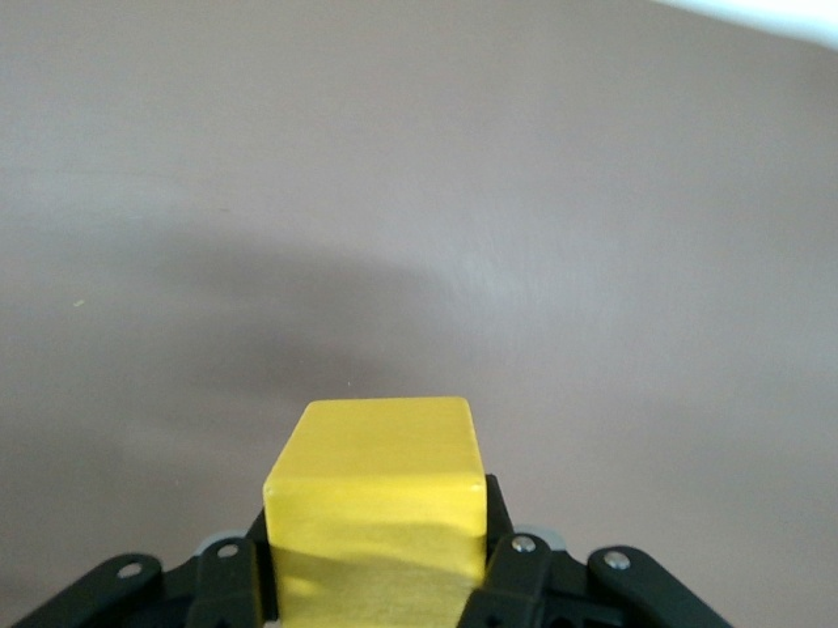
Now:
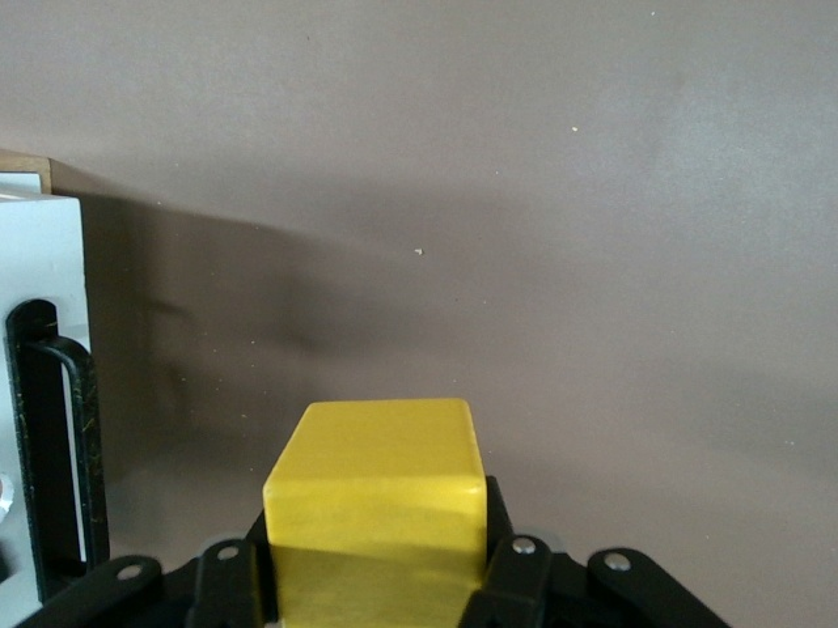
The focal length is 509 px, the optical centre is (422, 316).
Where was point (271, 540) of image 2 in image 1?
on the gripper
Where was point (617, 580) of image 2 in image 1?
on the gripper
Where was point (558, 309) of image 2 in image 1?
[74, 457]
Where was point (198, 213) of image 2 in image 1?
out of view
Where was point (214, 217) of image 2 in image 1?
out of view
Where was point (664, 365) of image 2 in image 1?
[172, 509]
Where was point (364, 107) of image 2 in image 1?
out of view
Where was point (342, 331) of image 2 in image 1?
out of view
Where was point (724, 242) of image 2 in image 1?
[210, 401]
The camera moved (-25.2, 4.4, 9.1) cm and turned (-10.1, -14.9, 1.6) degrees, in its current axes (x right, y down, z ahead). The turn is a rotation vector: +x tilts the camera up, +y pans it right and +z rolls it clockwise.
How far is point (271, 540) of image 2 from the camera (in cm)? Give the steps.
Match in image 1: it moves with the camera, so can't triangulate
Estimated depth ≈ 12.1 cm
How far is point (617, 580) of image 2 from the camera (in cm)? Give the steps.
Match in image 1: it moves with the camera, so can't triangulate
Estimated depth ≈ 10.0 cm
